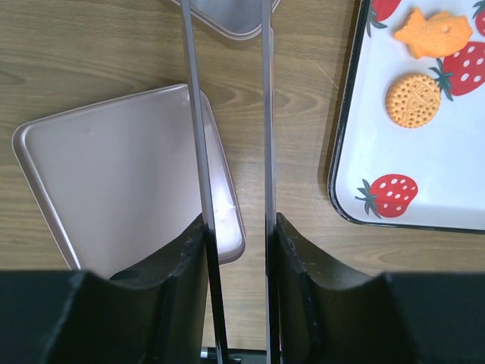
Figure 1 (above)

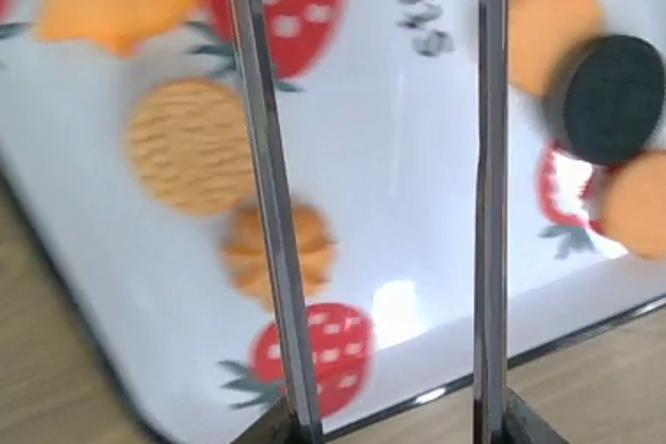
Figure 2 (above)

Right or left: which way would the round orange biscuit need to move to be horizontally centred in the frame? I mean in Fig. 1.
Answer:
left
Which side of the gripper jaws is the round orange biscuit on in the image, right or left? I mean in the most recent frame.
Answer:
right
